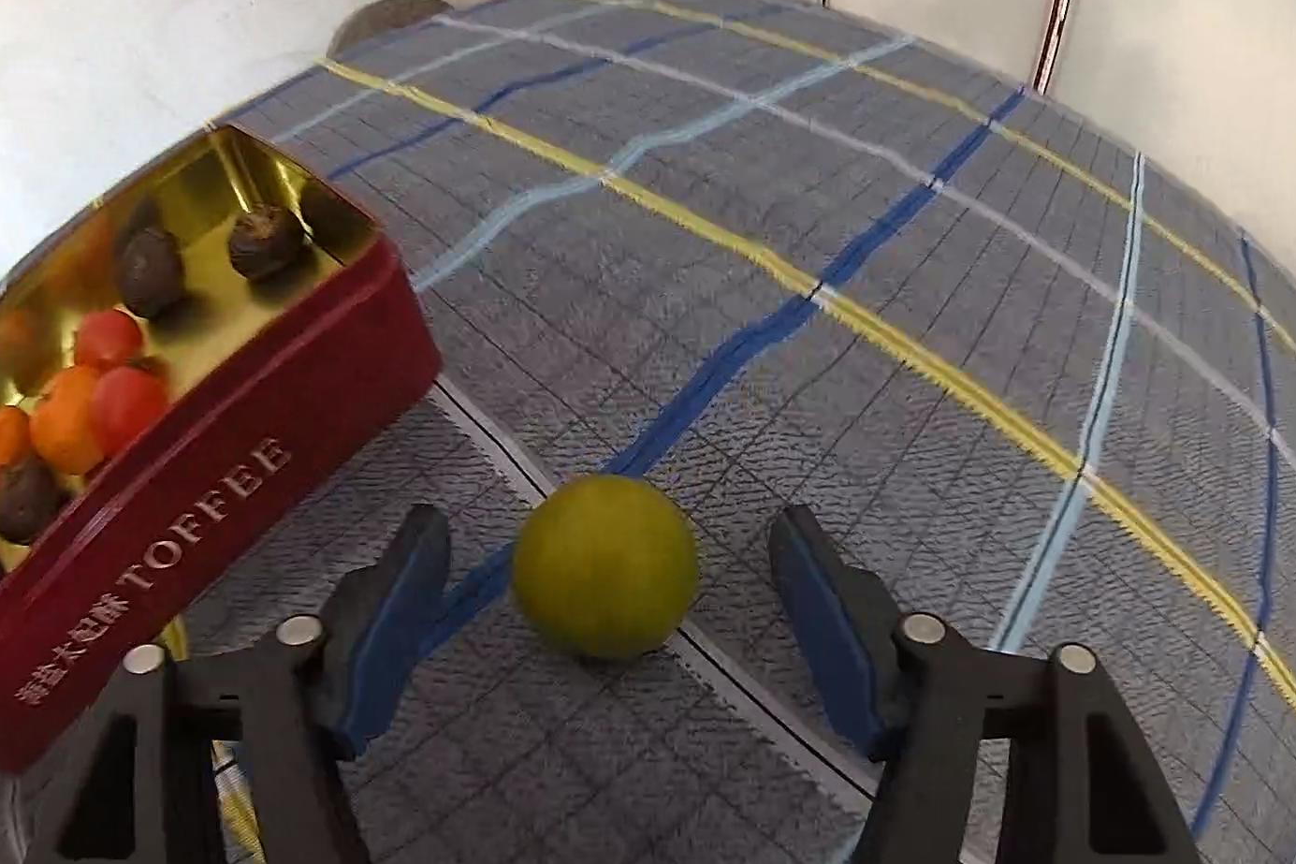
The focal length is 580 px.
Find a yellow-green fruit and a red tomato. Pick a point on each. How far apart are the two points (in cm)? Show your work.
Yellow-green fruit: at (604, 558), depth ~ 9.5 cm
Red tomato: at (132, 398), depth ~ 13.5 cm
Gap in the image plane ~ 15.1 cm
Depth gap = 13.5 - 9.5 = 4.0 cm
Total distance = sqrt(gap in the image plane**2 + depth gap**2) = sqrt(15.1**2 + 4.0**2) = 15.6 cm
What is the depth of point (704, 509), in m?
0.132
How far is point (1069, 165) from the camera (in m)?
0.238
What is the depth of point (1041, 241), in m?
0.193
